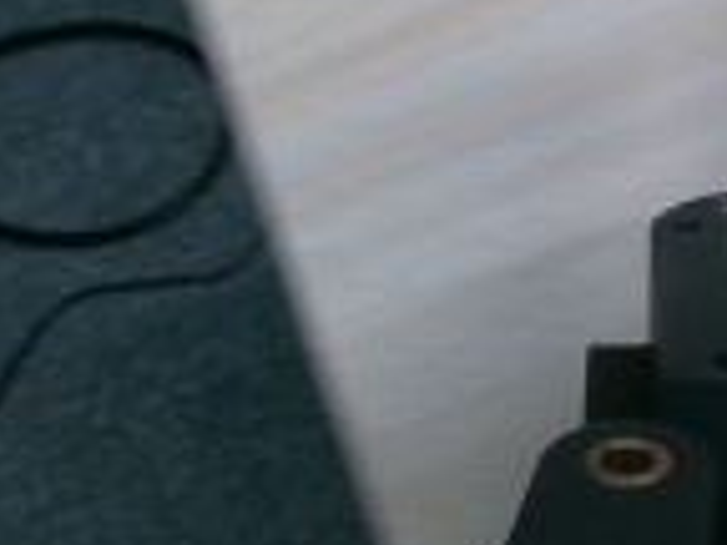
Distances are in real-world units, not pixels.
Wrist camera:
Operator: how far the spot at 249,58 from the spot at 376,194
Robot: Approx. 26 millimetres
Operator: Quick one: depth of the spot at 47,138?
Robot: Approx. 920 millimetres
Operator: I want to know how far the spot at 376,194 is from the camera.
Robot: Approx. 137 millimetres
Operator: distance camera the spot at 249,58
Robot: Approx. 147 millimetres
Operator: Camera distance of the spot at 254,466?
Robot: Approx. 813 millimetres
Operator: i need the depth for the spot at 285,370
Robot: Approx. 828 millimetres
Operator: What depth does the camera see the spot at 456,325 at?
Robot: Approx. 130 millimetres
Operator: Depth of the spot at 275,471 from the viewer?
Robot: Approx. 808 millimetres
